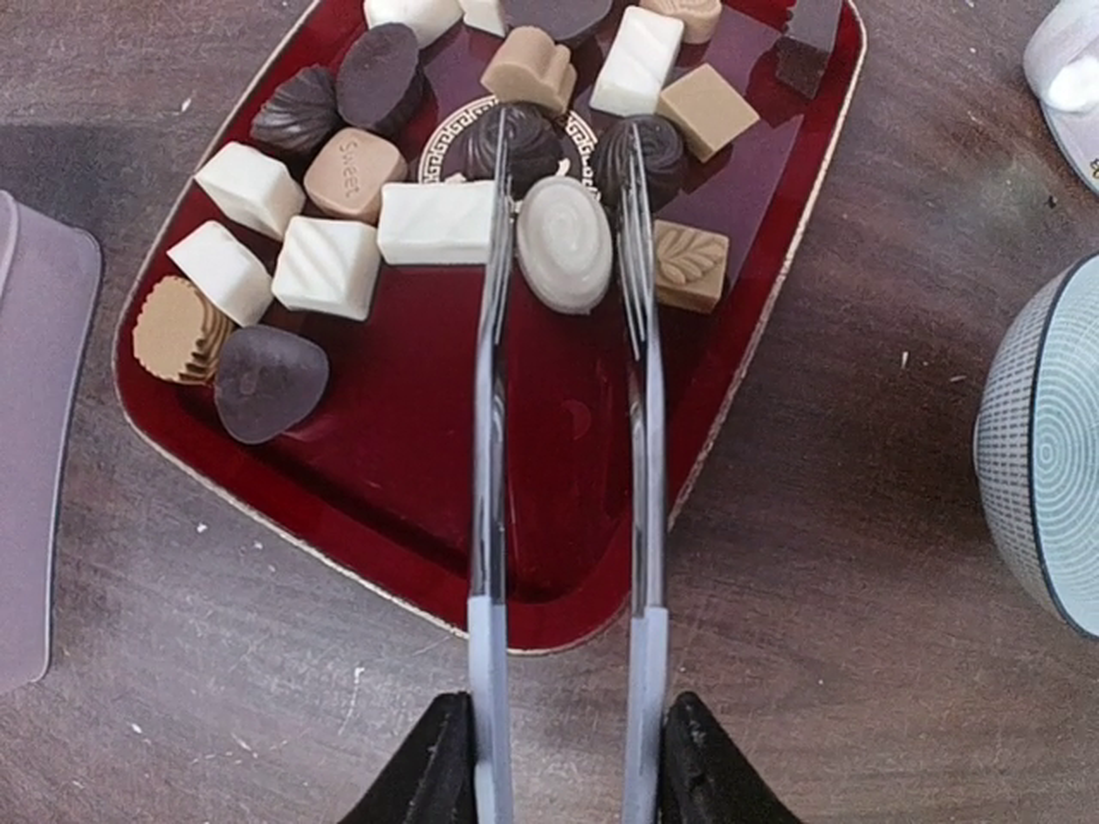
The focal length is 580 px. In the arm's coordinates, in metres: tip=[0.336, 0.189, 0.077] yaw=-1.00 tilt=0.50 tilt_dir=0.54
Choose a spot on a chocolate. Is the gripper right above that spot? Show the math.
Chocolate: pixel (564, 242)
Spot straight below the gripper: (563, 641)
Gap right in the picture ≈ 0.002 m
Gap up in the picture ≈ 0.100 m
Picture right, in the arm's axes = (cos(yaw), sin(yaw)) = (cos(-1.00), sin(-1.00)) = (0.540, -0.841)
Picture up, in the arm's axes = (-sin(yaw), cos(yaw)) = (0.841, 0.540)
Move = gap right * picture right + gap up * picture up = 0.002 * (0.540, -0.841) + 0.100 * (0.841, 0.540) = (0.085, 0.052) m
Goal = tip + move = (0.336, 0.189) + (0.085, 0.052) = (0.421, 0.241) m
Length of the move = sqrt(0.085^2 + 0.052^2) = 0.100 m
Lined up (within 0.02 m)? 0.100 >= 0.02, so no
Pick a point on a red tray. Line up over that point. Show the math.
Red tray: pixel (395, 464)
Spot straight below the gripper: (563, 641)
Gap right in the picture ≈ -0.046 m
Gap up in the picture ≈ 0.045 m
Picture right, in the arm's axes = (cos(yaw), sin(yaw)) = (cos(-1.00), sin(-1.00)) = (0.540, -0.841)
Picture up, in the arm's axes = (-sin(yaw), cos(yaw)) = (0.841, 0.540)
Move = gap right * picture right + gap up * picture up = -0.046 * (0.540, -0.841) + 0.045 * (0.841, 0.540) = (0.013, 0.063) m
Goal = tip + move = (0.336, 0.189) + (0.013, 0.063) = (0.349, 0.252) m
Length of the move = sqrt(0.013^2 + 0.063^2) = 0.064 m
Lined up already (within 0.02 m)? 0.064 >= 0.02, so no
